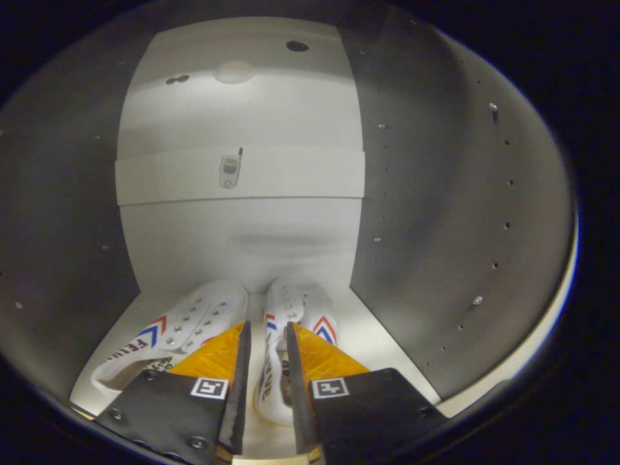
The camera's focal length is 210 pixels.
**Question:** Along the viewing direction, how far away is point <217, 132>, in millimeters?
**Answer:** 219 millimeters

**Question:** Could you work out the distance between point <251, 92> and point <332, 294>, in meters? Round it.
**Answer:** 0.35 meters

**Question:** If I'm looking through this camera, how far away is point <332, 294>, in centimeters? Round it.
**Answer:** 31 centimeters

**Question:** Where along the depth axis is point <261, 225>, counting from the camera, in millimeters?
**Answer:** 266 millimeters

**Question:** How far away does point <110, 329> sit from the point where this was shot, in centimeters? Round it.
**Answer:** 14 centimeters

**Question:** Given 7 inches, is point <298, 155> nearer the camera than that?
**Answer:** Nope

